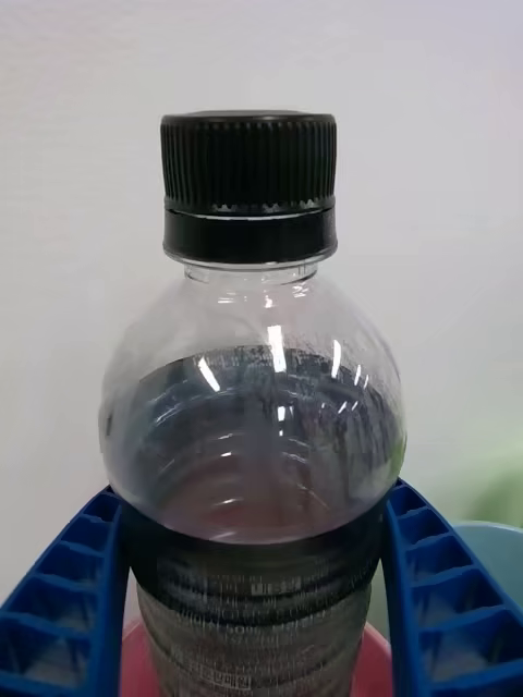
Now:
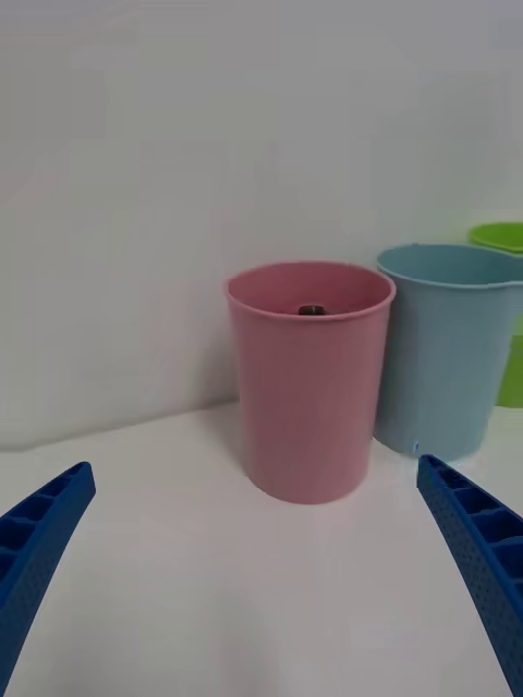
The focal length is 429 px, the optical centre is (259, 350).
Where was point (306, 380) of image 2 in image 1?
out of view
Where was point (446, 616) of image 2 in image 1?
out of view
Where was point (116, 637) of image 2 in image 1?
out of view
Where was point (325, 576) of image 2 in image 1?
out of view
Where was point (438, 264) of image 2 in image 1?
[491, 555]
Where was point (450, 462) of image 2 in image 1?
out of view
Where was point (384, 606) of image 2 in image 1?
out of view
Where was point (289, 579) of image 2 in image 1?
out of view
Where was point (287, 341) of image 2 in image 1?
out of view
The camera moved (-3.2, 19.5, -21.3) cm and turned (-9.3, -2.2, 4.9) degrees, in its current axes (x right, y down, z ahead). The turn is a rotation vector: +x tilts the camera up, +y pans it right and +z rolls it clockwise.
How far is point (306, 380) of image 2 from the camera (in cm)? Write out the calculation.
Same point in image 1: out of view, so can't triangulate
Estimated depth ≈ 39.1 cm
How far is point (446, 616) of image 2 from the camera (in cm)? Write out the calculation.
Same point in image 1: out of view, so can't triangulate
Estimated depth ≈ 34.6 cm
